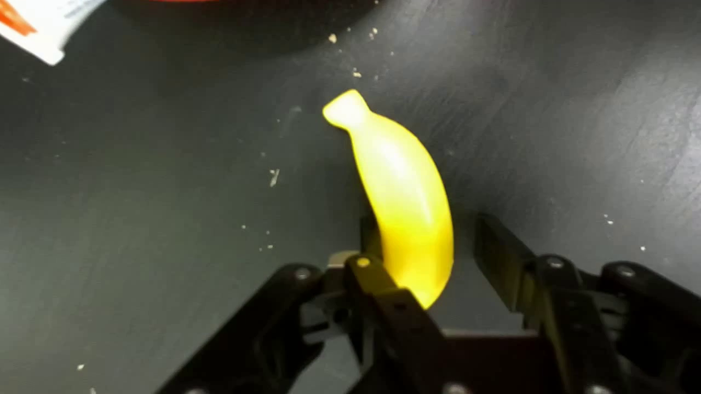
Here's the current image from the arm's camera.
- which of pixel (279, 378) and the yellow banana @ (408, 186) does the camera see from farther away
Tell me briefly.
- It's the yellow banana @ (408, 186).
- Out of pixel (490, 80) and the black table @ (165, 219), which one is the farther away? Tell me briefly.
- The black table @ (165, 219) is the more distant one.
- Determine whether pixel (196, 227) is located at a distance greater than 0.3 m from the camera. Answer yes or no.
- no
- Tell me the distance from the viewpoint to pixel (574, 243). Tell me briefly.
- The camera is 0.172 m from pixel (574, 243).
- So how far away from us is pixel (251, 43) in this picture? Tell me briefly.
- About 0.163 m.
